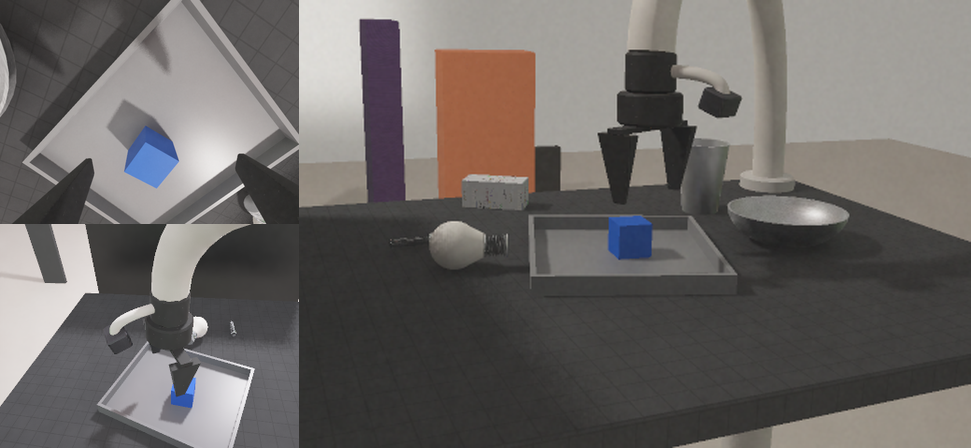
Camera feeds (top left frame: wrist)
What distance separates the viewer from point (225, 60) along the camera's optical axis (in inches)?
6.57

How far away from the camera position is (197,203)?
221 millimetres

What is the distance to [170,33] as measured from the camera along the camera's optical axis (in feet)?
0.516

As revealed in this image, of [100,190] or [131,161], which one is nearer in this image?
[131,161]

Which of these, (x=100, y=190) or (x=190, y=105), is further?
(x=100, y=190)

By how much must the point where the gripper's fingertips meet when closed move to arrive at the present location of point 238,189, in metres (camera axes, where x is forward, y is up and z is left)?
(0.082, -0.059, -0.101)

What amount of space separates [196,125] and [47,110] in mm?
174

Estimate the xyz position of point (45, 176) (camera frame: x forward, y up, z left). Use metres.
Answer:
(0.185, -0.075, 0.121)

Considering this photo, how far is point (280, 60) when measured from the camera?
0.171 metres

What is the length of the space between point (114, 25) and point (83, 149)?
14.5cm

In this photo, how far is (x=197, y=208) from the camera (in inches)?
8.56

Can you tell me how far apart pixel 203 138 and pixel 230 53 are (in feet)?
0.324

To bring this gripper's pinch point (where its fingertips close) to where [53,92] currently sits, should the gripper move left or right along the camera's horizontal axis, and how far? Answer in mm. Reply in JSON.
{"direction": "left", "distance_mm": 117}

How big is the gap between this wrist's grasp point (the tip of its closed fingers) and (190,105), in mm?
87

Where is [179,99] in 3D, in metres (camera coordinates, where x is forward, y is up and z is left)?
(0.179, 0.014, -0.034)

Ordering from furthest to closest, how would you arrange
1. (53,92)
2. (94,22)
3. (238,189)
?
1. (238,189)
2. (53,92)
3. (94,22)

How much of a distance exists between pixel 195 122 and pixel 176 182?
0.089 meters

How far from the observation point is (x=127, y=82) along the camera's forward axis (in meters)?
0.171

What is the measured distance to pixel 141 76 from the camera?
17.0 centimetres

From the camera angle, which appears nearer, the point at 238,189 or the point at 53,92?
the point at 53,92

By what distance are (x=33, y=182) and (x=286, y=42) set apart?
1.130ft

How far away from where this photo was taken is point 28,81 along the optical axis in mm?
171

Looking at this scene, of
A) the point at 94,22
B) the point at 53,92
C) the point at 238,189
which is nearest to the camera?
the point at 94,22

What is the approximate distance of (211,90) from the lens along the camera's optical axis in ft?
0.579

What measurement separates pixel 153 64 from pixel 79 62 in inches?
3.04

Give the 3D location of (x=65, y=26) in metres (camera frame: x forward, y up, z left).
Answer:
(0.156, 0.084, 0.083)

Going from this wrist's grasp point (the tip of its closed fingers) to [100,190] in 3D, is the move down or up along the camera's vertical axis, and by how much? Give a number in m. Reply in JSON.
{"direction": "down", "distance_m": 0.070}
